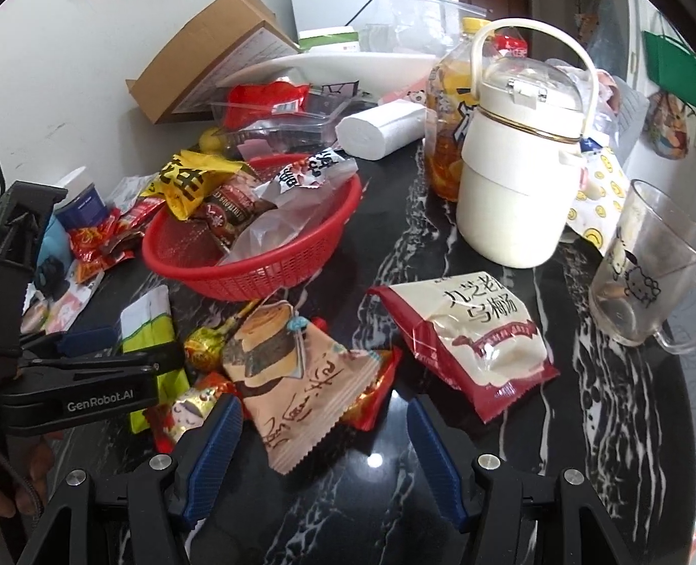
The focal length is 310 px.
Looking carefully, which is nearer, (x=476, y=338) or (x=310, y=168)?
(x=476, y=338)

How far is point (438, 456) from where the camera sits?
0.08 m

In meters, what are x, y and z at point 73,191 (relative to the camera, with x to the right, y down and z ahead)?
(-0.361, -0.137, 0.287)

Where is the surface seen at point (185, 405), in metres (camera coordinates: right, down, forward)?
(-0.080, 0.060, 0.131)

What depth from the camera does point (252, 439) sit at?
15.5 cm

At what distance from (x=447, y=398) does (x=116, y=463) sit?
8.61 inches

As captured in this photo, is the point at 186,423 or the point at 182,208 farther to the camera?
the point at 182,208

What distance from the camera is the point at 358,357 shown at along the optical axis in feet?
0.42

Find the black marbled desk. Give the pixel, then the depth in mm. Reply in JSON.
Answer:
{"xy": [431, 552], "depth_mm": 106}

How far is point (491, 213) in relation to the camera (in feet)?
0.70

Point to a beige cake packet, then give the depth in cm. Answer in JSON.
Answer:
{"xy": [301, 401], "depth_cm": 12.1}

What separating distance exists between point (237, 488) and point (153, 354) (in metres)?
0.09

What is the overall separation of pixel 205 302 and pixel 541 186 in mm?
267

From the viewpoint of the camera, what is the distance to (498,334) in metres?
0.15

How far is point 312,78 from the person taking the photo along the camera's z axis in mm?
512

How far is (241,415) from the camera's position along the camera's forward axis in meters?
0.11

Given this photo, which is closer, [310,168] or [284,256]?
[284,256]

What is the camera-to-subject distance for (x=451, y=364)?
5.65 inches

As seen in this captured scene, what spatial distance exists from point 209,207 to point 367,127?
23.4 cm

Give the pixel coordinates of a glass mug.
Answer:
[646, 273]

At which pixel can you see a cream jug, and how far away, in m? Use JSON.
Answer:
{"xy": [514, 184], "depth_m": 0.184}
